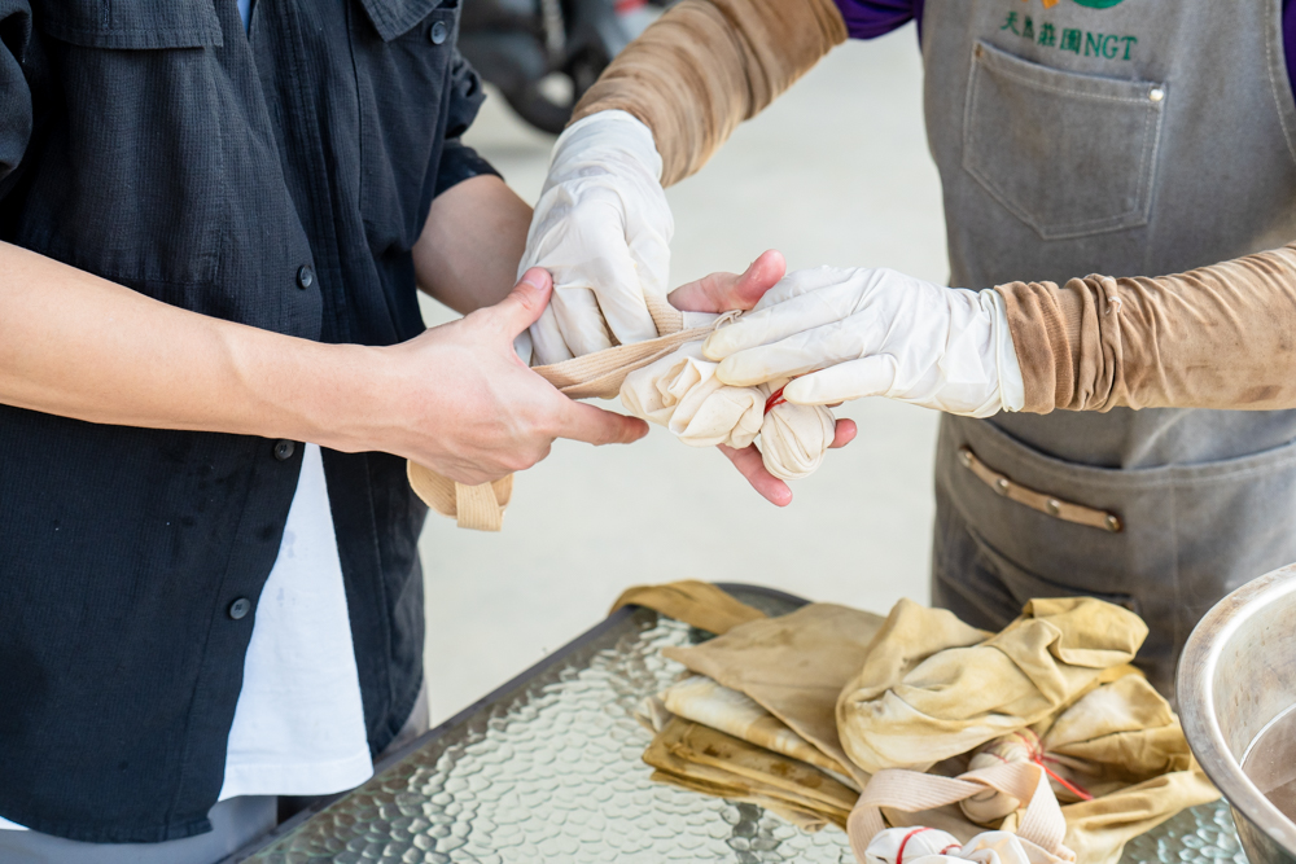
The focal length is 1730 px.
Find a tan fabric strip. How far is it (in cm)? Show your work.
Position in the image: (574, 386)
Edges: (437, 511), (683, 314)
Size in the image = sqrt((683 - 437)**2 + (511 - 314)**2) = 315 px
Real size ~ 19.9 cm
Depth = focal length * real size / size in the image = 1730 * 19.9 / 315 = 109.3 cm
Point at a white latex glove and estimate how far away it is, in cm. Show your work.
Position in the image: (875, 342)
Edges: (712, 334), (1015, 355)
Size in the image = sqrt((1015 - 712)**2 + (355 - 334)**2) = 304 px
Real size ~ 17.5 cm
Depth = focal length * real size / size in the image = 1730 * 17.5 / 304 = 99.6 cm
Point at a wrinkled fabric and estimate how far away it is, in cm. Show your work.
Position in the image: (975, 678)
Edges: (837, 724), (1143, 623)
Size in the image = sqrt((1143 - 837)**2 + (724 - 623)**2) = 322 px
Real size ~ 18.9 cm
Depth = focal length * real size / size in the image = 1730 * 18.9 / 322 = 101.5 cm
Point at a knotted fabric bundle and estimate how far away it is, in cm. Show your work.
Position in the image: (657, 400)
Edges: (408, 466), (824, 408)
Size in the image = sqrt((824 - 408)**2 + (466 - 408)**2) = 420 px
Real size ~ 25.3 cm
Depth = focal length * real size / size in the image = 1730 * 25.3 / 420 = 104.2 cm
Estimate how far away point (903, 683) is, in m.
1.017
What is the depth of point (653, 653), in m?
1.191
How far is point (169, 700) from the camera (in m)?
1.042
